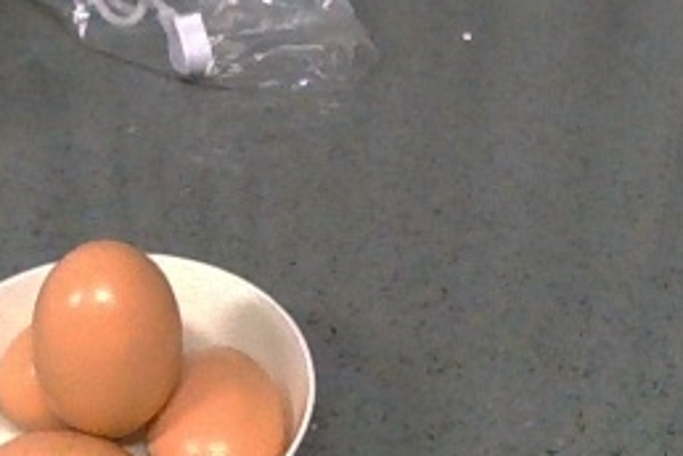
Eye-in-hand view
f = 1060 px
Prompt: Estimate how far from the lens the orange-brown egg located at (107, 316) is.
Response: Around 0.286 meters

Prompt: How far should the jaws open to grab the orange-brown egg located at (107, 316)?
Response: Around 0.040 meters

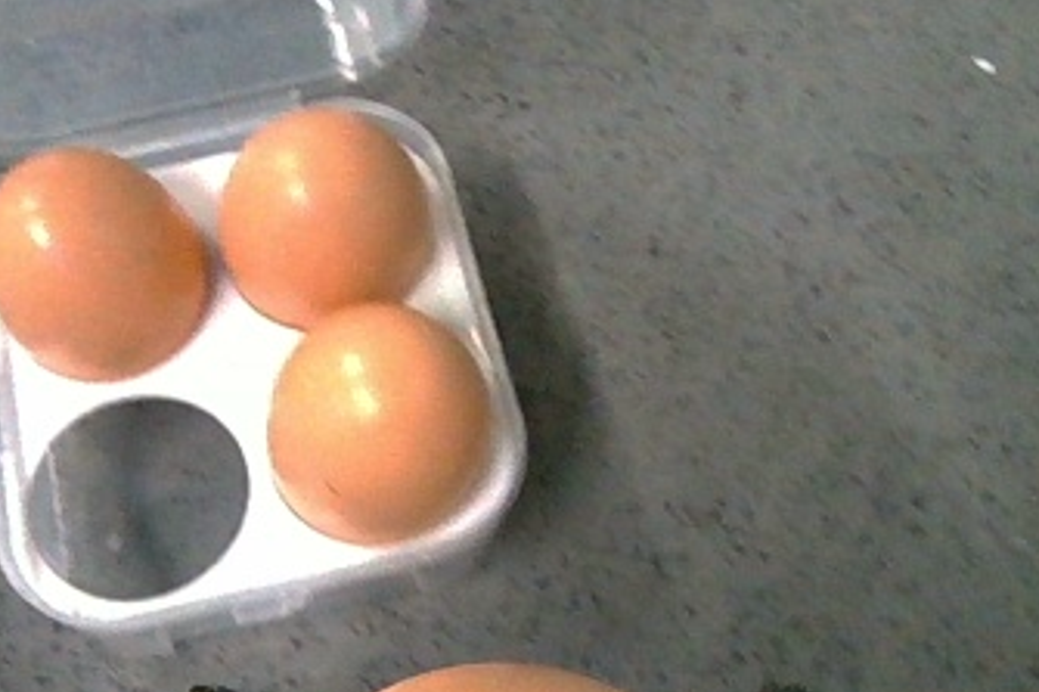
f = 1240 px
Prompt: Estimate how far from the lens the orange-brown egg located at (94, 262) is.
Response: Around 0.222 meters

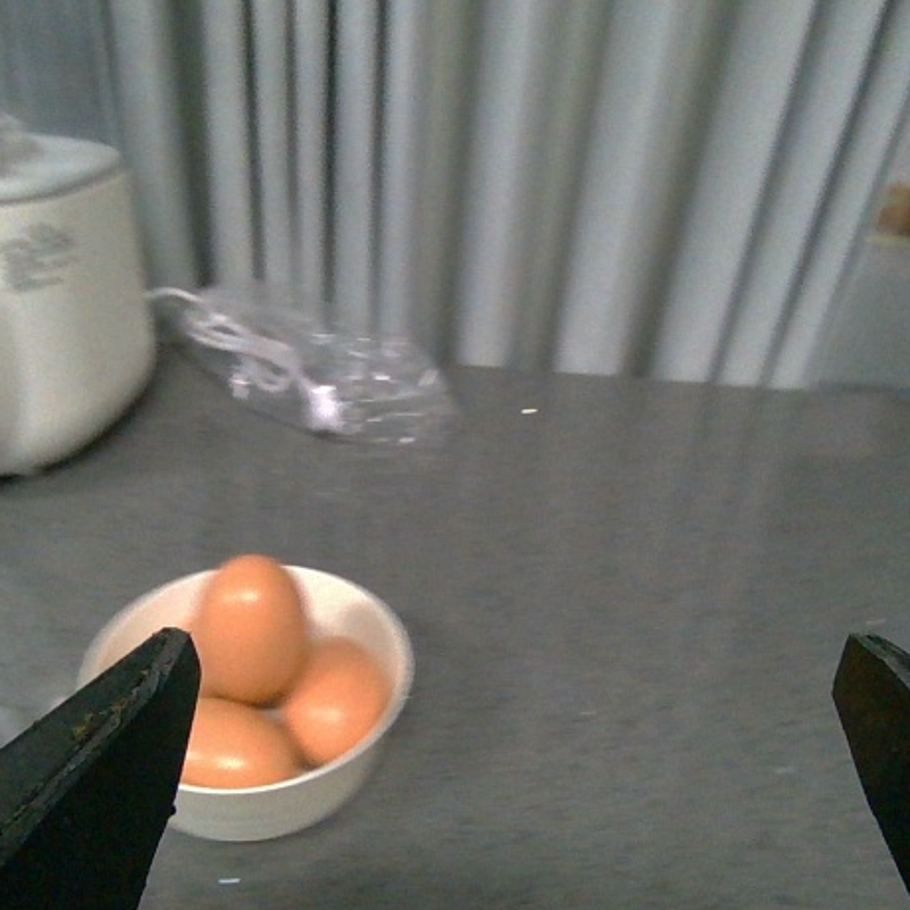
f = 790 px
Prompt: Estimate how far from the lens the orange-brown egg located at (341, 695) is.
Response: Around 0.296 meters

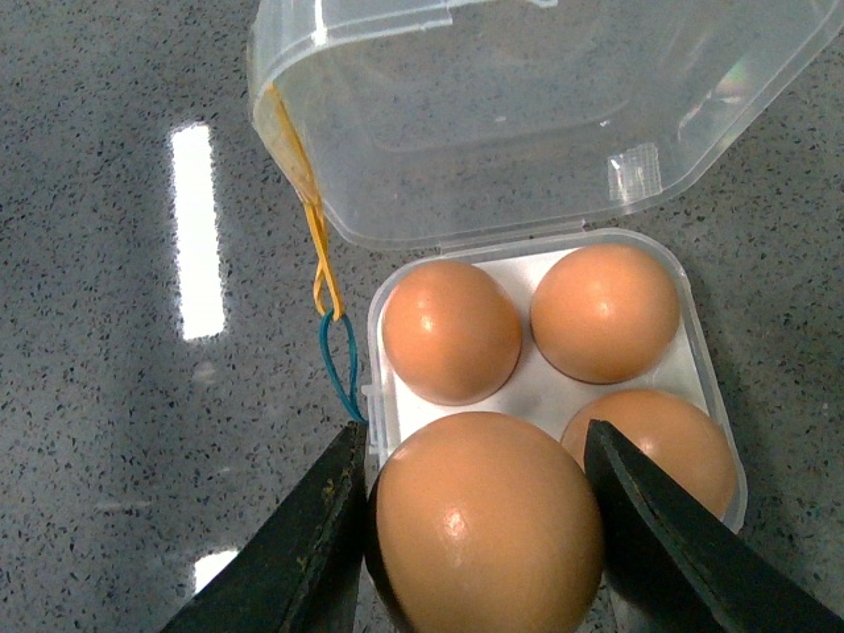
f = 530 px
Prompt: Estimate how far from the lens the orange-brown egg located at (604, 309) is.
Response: Around 0.139 meters

